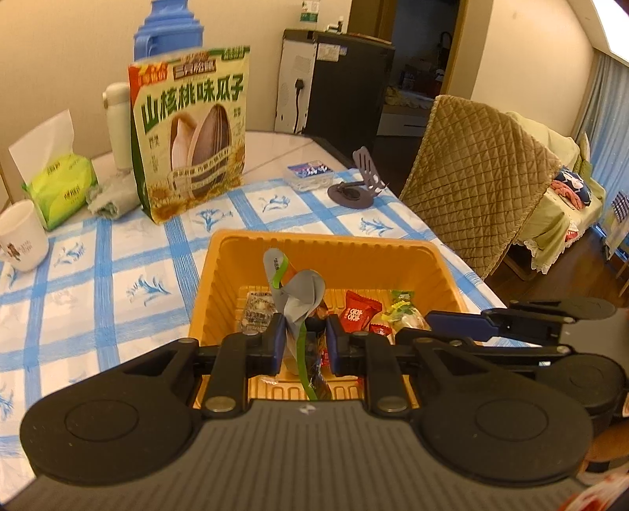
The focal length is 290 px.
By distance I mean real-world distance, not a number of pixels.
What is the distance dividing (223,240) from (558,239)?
5.979 ft

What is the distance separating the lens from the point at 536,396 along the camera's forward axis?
0.05 metres

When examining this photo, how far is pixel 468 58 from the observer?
1.37m

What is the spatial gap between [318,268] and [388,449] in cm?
29.8

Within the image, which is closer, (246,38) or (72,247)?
(72,247)

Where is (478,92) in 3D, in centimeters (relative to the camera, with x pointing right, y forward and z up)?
(110.4, 145.2, 99.9)

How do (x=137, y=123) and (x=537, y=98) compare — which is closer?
(x=137, y=123)

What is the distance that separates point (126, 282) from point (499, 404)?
38.5 centimetres

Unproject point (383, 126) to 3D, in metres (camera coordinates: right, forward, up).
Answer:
(0.857, 2.990, 1.358)

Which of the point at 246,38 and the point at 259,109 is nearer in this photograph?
the point at 246,38

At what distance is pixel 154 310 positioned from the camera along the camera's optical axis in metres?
0.30

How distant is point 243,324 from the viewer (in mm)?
274

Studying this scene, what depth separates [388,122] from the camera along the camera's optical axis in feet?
9.79

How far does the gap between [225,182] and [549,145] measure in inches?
108.91

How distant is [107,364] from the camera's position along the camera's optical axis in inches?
9.35

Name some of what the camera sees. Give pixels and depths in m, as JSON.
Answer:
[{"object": "orange tray", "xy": [330, 252], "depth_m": 0.335}, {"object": "bench", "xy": [98, 283], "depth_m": 0.310}, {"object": "dark snack packet", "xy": [295, 303], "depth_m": 0.144}]

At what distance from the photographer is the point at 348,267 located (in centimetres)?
34.6

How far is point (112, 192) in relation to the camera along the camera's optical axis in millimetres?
402
